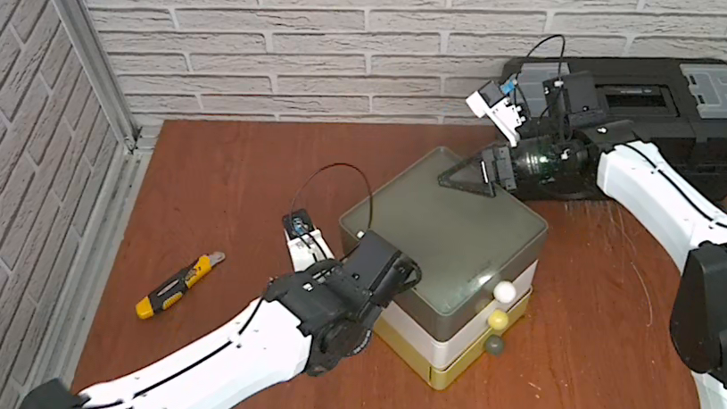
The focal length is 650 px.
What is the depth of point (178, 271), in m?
1.026
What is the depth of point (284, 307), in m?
0.571
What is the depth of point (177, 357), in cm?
50.2
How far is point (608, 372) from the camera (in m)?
0.938
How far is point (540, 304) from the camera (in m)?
1.000
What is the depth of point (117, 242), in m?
1.087
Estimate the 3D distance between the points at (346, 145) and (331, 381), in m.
0.473
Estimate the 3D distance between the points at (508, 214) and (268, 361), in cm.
42.8
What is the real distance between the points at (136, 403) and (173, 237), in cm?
66.4
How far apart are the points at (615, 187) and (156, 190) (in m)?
0.794
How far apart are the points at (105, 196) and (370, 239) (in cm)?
74.7
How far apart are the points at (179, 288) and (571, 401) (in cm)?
60.8
